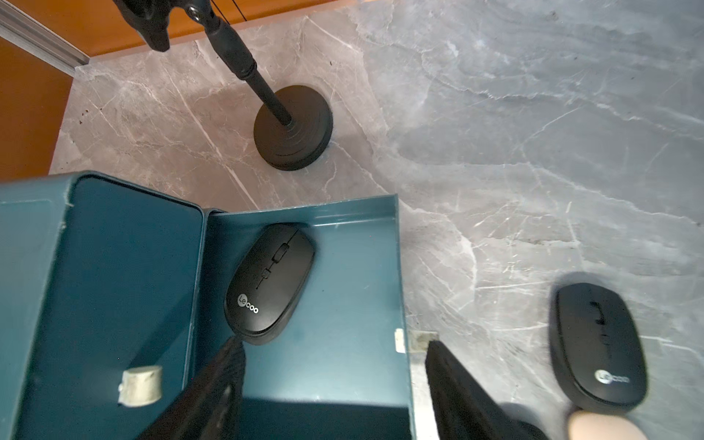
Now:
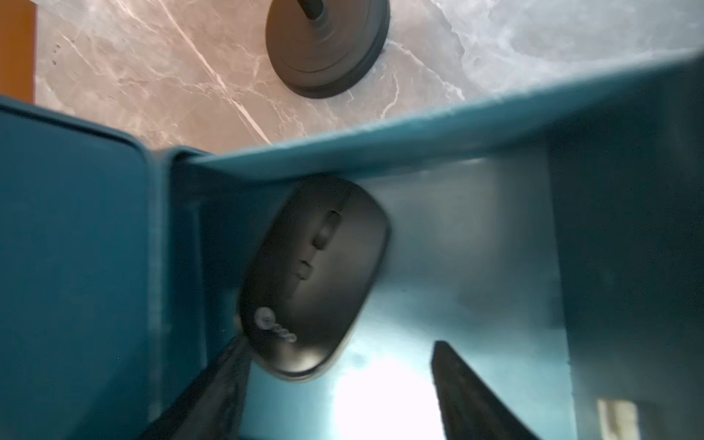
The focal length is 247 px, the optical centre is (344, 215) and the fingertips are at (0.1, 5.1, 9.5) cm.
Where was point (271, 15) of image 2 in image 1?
[258, 116]
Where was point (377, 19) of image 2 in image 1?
[322, 131]
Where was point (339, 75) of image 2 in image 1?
[299, 159]
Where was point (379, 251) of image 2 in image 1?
[308, 265]
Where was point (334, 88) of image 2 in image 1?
[296, 166]
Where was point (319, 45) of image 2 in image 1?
[287, 140]
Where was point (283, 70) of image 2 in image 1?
[263, 151]
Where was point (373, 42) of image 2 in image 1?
[320, 142]
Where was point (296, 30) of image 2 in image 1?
[273, 129]
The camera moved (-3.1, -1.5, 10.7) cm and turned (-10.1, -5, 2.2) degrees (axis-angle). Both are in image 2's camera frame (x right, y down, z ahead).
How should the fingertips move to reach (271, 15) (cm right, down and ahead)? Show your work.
In image 1: (258, 116)
Lens distortion: small
Corrected for the turn = (258, 116) rotated by (10.1, 5, -2.2) degrees = (270, 68)
Shift in y = 68 − 15 = 53 px
Pixels from centre = 68 − 215 = -147 px
Depth = (focal length × move down − pixels from centre × move ahead) ÷ shift = (247 × (-1.5) − (-147) × 10.7) ÷ 53 = (-370.5 − (-1572.9)) ÷ 53 = 1202.4 ÷ 53 = 22.7 cm
Right of the camera ≈ -6.7 cm
Down from the camera ≈ -17.1 cm
From the fingertips = (right, down, depth) − fingertips = (-6.7, -17.1, 22.7) − (0.1, 5.1, 9.5) = (-6.8, -22.2, 13.2) cm
Between the fingers? no
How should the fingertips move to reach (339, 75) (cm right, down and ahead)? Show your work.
In image 1: (299, 159)
Lens distortion: small, but non-square pixels can throw off triangulation
Depth by eye ≈ 20.6 cm
Right of the camera ≈ -0.4 cm
Down from the camera ≈ -10.9 cm
From the fingertips = (right, down, depth) − fingertips = (-0.4, -10.9, 20.6) − (0.1, 5.1, 9.5) = (-0.5, -16.0, 11.1) cm
Between the fingers? no
